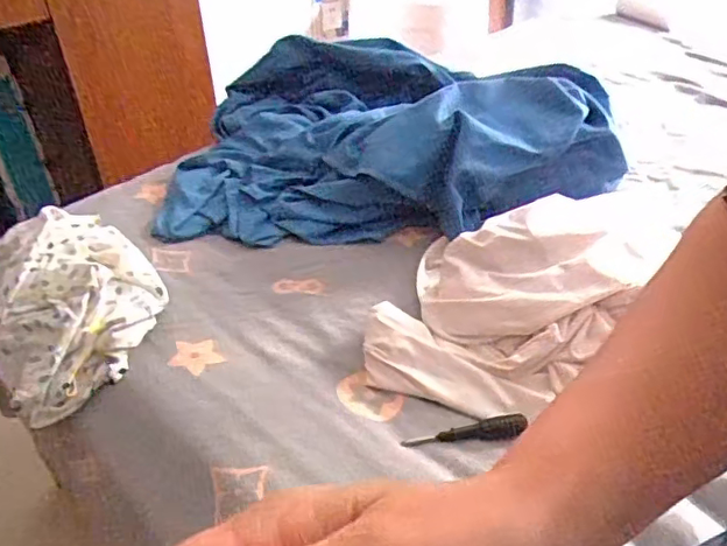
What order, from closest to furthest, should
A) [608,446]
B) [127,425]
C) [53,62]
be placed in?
[608,446] < [127,425] < [53,62]

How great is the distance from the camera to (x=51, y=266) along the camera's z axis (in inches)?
25.57

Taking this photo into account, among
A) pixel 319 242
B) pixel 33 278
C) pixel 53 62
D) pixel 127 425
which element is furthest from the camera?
pixel 53 62

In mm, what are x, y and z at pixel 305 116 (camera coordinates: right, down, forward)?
(-79, -215, 890)

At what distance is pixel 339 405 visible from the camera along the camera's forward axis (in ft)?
1.835

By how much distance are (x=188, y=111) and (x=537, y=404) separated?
1.308 meters

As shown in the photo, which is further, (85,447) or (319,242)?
(319,242)

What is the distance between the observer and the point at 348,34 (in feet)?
8.186

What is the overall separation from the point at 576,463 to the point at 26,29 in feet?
4.500

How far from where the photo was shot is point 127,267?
2.166 ft

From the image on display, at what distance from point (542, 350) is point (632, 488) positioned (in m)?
0.366

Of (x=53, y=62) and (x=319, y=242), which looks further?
(x=53, y=62)

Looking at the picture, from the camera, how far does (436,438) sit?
0.532m

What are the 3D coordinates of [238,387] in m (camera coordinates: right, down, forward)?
(-0.110, 0.101, 0.570)

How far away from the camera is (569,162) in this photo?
0.756 m

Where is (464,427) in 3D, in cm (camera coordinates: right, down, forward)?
(8.4, 12.8, 54.0)

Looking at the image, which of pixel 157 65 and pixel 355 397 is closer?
pixel 355 397

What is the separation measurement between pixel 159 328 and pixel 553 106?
499mm

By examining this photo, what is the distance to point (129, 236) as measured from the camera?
0.763 metres

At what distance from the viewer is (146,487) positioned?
0.539 m

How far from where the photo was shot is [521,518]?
0.165m

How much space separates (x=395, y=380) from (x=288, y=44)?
65.7 centimetres

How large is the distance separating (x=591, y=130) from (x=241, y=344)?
1.511ft
